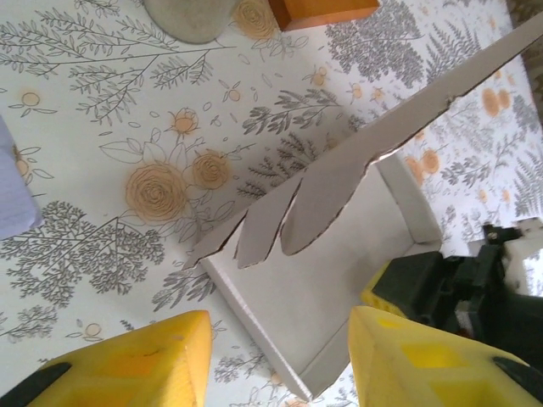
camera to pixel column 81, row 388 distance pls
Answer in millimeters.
I'd estimate 58 millimeters.

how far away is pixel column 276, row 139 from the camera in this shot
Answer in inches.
That's 10.8 inches.

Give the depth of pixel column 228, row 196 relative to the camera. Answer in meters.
Estimated at 0.246 meters.

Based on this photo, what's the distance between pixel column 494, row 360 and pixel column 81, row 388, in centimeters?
Approximately 7.6 centimeters.

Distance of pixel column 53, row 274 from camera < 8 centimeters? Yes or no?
no

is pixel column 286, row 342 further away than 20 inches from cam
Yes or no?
no

